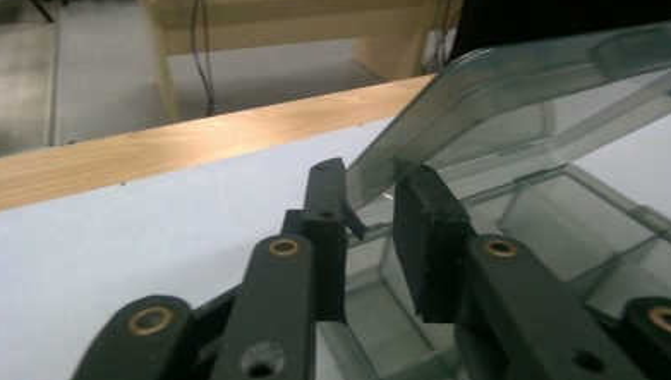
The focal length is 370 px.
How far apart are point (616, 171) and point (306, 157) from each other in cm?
27.0

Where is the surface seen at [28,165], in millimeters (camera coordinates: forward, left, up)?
(294, 247, 19)

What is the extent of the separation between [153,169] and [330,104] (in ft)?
0.656

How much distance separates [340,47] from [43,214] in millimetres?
2404

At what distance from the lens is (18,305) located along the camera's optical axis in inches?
7.20

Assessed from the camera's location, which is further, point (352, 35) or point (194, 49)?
point (352, 35)

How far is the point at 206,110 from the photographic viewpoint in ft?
5.524

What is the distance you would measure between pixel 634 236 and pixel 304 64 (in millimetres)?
2141

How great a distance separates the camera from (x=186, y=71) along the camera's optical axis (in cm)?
199.6

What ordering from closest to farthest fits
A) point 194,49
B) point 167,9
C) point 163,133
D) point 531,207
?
point 531,207 < point 163,133 < point 167,9 < point 194,49

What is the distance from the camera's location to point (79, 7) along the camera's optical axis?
2.712m

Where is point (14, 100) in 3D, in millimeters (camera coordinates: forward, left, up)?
(1647, 1450, 403)

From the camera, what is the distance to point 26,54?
6.661 feet

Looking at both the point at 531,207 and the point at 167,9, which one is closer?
the point at 531,207

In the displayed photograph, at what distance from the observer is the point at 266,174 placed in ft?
0.913

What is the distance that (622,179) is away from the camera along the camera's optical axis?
0.315m

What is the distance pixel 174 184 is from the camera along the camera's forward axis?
26.1 centimetres

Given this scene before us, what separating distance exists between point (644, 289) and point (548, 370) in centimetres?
19.0

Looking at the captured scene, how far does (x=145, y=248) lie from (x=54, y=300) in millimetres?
49

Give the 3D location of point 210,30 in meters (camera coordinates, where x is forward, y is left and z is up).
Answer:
(1.322, 0.450, 0.574)

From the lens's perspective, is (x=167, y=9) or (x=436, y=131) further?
(x=167, y=9)

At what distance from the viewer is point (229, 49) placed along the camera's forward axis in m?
1.392

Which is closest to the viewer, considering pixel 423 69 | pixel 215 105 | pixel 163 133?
pixel 163 133
